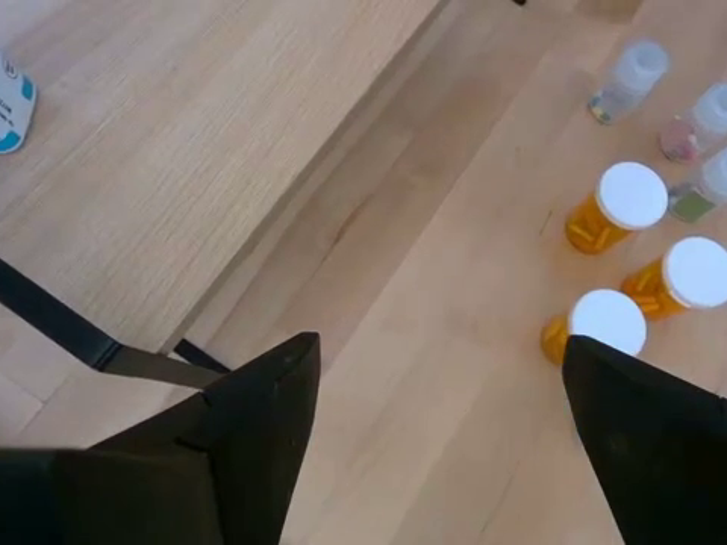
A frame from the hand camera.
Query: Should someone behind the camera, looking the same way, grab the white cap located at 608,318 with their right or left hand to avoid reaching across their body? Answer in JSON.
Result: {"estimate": "right"}
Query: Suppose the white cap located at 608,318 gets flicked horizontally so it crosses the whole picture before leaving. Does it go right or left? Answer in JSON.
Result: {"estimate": "left"}
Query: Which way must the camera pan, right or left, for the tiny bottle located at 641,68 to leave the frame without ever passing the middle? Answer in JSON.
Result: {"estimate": "left"}
